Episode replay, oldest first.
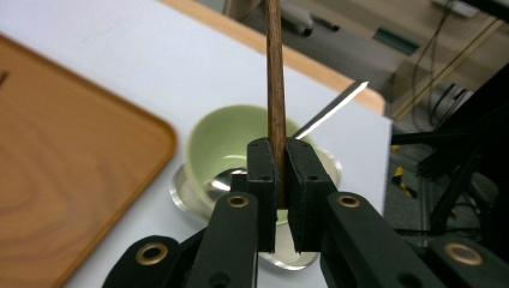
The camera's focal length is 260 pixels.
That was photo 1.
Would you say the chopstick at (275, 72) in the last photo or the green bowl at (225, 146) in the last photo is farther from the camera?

the green bowl

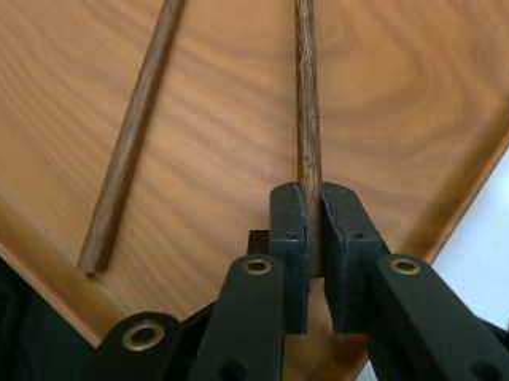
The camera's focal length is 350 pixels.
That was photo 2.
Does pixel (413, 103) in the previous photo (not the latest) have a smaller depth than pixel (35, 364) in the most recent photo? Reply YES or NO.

NO

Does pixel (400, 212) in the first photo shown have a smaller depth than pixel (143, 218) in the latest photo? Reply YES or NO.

NO

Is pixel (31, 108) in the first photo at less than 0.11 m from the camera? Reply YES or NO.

NO

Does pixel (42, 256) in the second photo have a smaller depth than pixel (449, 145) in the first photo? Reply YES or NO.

YES

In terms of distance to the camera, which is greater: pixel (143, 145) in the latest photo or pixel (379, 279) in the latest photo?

pixel (143, 145) in the latest photo

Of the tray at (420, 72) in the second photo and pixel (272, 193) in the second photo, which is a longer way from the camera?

the tray at (420, 72) in the second photo

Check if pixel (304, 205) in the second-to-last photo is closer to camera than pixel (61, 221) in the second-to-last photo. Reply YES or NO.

YES

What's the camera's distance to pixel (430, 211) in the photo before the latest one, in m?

1.149 m

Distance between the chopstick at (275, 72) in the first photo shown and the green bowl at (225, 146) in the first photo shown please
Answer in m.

0.163 m

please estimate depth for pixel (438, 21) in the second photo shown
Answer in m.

0.140 m

